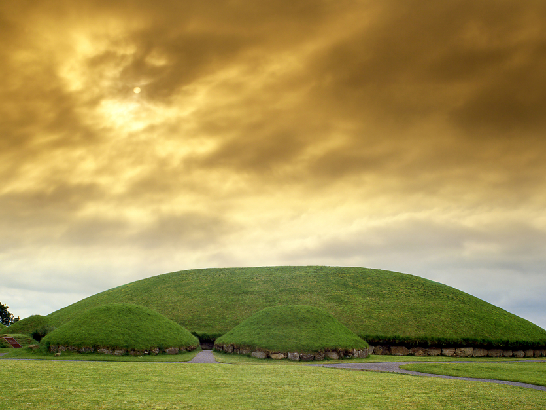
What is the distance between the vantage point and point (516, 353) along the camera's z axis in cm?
6450

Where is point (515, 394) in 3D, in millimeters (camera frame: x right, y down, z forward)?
(14256, 11186, 21665)

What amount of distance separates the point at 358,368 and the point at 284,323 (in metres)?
17.9

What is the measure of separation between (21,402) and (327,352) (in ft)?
119

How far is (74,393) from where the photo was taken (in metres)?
17.7

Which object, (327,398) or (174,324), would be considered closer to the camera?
(327,398)

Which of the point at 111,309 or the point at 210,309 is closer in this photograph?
the point at 111,309

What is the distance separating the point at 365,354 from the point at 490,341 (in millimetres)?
28017

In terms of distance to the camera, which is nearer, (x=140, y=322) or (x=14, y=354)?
(x=14, y=354)

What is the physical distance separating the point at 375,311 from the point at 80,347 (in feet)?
174

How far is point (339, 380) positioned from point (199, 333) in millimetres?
45543

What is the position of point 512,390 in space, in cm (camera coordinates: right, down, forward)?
(1515, 1176, 2333)

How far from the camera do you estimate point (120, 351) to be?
4419cm

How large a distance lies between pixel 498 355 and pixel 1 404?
70565mm

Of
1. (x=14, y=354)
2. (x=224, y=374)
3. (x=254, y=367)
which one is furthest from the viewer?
(x=14, y=354)

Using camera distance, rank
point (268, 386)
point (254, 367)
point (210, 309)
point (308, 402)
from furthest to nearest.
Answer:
1. point (210, 309)
2. point (254, 367)
3. point (268, 386)
4. point (308, 402)

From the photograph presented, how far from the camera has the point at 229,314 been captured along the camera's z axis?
75.3m

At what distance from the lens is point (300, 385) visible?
22.3m

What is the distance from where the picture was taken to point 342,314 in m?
72.9

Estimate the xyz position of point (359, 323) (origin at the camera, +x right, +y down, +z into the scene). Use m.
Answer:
(16.19, 22.34, 69.27)

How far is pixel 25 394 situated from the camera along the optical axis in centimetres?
1691

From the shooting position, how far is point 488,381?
2747 cm

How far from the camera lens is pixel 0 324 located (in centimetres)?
7795
